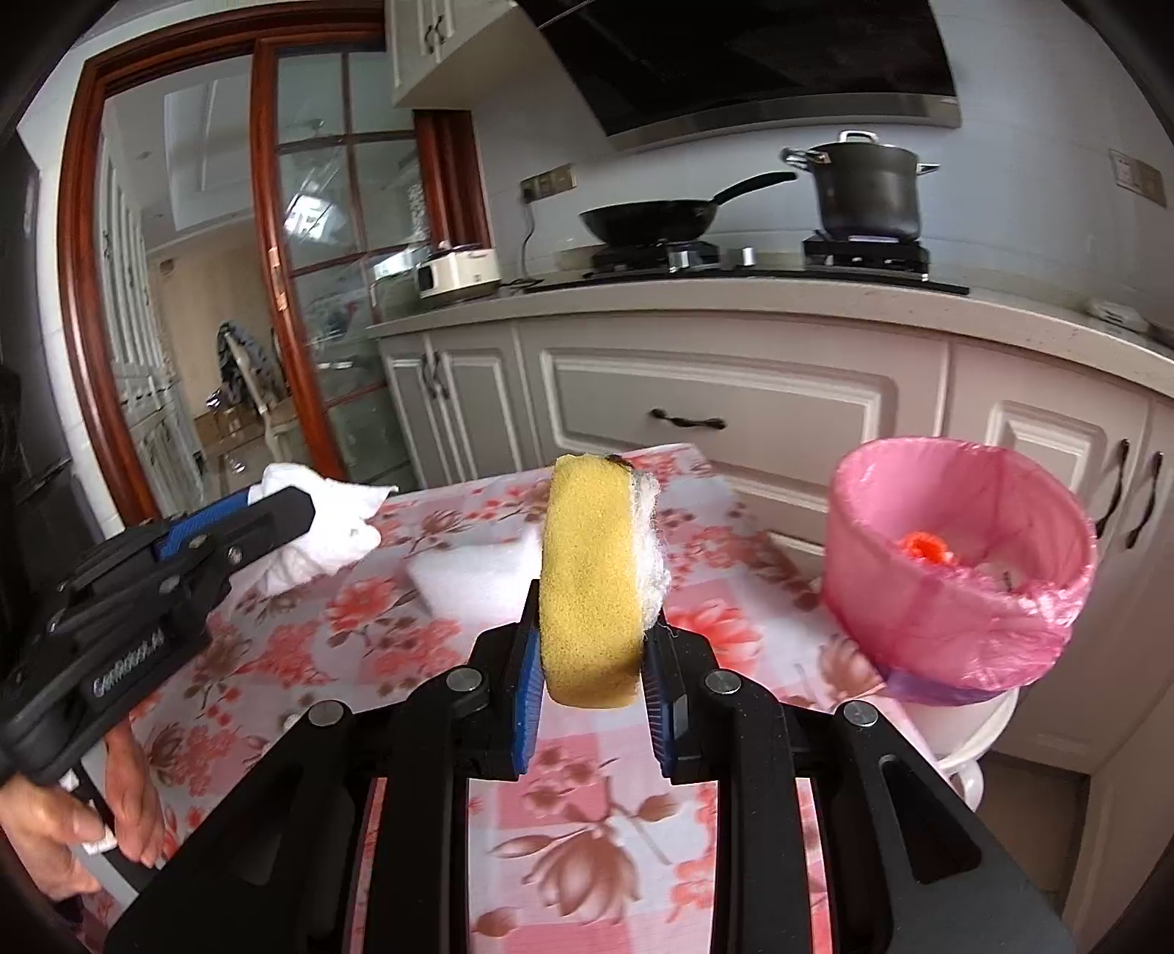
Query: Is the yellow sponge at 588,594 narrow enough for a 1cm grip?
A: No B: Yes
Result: A
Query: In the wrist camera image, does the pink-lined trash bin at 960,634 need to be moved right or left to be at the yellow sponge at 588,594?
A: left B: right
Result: A
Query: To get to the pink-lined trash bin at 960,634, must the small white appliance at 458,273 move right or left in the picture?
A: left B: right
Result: B
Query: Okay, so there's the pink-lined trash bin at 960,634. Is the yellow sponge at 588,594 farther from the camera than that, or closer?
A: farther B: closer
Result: B
